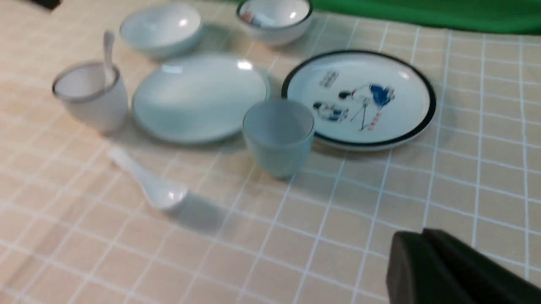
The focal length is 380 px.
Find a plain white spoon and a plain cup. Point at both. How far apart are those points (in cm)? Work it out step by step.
Plain white spoon: pixel (166, 193), depth ~ 42.1 cm
Plain cup: pixel (279, 118), depth ~ 41.7 cm
Difference in the image plane ~ 14.8 cm
Depth difference = 42.1 - 41.7 = 0.4 cm
Straight-line distance = sqrt(difference in the image plane**2 + depth difference**2) = sqrt(14.8**2 + 0.4**2) = 14.8 cm
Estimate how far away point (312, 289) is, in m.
0.353
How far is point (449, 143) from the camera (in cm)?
45.5
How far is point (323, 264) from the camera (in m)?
0.367
